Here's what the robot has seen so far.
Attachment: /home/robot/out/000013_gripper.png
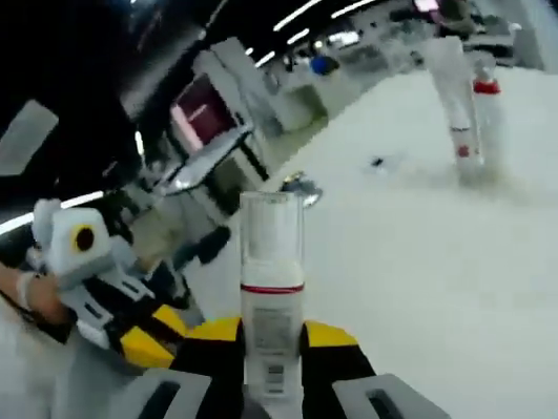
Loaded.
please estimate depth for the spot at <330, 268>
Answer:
0.261m.
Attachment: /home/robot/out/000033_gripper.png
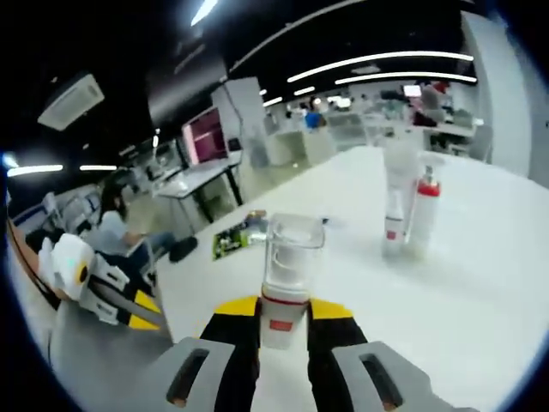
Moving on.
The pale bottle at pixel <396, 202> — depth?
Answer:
0.224m.
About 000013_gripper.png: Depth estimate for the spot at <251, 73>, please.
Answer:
3.805m.
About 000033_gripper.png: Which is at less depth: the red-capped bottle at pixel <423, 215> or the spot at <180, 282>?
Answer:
The red-capped bottle at pixel <423, 215>.
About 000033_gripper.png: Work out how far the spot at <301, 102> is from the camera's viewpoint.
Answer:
4.363m.
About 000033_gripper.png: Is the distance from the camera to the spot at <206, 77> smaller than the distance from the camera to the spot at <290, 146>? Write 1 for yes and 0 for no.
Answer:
1
